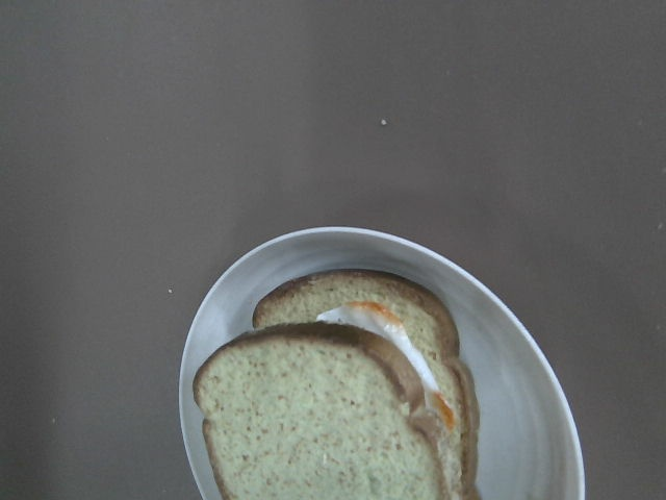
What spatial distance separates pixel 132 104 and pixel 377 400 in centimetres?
23.4

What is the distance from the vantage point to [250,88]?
25.7 centimetres

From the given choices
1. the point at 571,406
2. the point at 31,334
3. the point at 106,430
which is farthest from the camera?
the point at 31,334

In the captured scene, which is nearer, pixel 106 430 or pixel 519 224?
pixel 519 224

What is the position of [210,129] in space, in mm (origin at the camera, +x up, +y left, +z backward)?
(67, 70, -272)

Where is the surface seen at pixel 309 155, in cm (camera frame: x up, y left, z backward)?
(4.7, 1.3, -24.5)

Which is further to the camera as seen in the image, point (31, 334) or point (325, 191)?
point (31, 334)

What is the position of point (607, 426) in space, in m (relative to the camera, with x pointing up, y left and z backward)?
(-0.073, -0.111, -0.196)

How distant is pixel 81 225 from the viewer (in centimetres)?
33.3

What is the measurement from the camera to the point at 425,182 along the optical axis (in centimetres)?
22.0

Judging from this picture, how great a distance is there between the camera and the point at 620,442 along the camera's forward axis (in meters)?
0.194

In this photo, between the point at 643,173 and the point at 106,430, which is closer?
the point at 643,173

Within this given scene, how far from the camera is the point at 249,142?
261 millimetres

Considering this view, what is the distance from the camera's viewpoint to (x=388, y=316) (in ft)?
0.685

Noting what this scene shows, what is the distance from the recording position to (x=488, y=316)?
0.652ft

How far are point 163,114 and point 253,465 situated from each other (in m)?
0.202

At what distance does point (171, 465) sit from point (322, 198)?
21.0 centimetres

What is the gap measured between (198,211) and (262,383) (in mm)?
124

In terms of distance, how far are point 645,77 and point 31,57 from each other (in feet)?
1.225

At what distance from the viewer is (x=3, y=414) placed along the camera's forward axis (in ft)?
1.343

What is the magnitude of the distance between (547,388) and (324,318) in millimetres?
97

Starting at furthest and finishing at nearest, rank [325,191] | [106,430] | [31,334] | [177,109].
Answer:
[31,334], [106,430], [177,109], [325,191]

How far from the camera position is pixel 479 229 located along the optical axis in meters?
0.211
